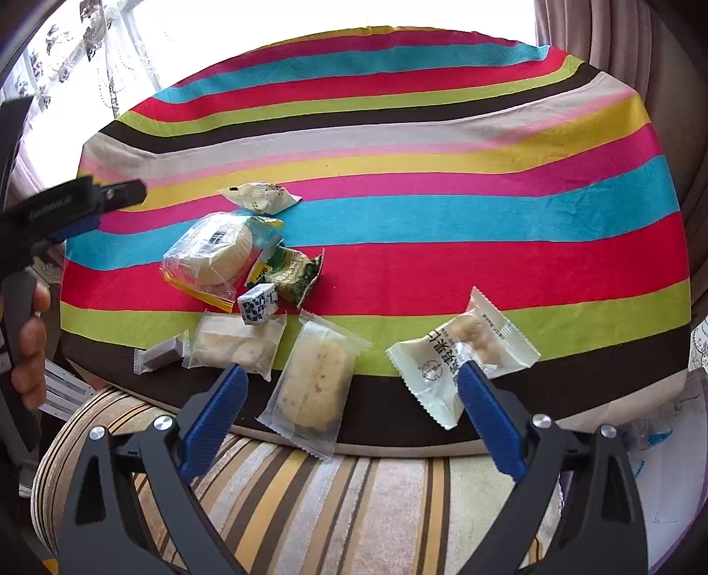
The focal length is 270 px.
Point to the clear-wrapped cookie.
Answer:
[312,387]

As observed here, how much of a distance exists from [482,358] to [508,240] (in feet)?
0.412

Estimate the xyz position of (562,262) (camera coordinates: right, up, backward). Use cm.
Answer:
(18.7, 2.6, -19.1)

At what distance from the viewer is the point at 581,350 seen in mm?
149

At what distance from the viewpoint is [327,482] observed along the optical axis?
0.407ft

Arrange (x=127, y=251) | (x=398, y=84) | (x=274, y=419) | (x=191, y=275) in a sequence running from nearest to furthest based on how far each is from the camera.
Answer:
(x=274, y=419) < (x=191, y=275) < (x=127, y=251) < (x=398, y=84)

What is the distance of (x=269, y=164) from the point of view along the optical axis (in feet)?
1.082

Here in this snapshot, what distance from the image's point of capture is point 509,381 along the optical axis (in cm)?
15.1

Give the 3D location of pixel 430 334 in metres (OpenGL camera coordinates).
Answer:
(0.048, -0.026, -0.162)

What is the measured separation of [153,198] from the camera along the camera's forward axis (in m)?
0.337

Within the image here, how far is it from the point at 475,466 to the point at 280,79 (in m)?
0.615

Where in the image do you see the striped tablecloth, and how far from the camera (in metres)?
(487, 248), 0.210 metres

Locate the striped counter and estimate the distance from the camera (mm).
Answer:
(443,230), 227 mm

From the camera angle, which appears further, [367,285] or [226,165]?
[226,165]

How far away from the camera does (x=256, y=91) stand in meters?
0.393

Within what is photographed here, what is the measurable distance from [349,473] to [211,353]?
126 millimetres

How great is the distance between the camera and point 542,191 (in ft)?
0.770

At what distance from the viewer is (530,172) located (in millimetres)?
247

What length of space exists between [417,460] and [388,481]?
0.024 m
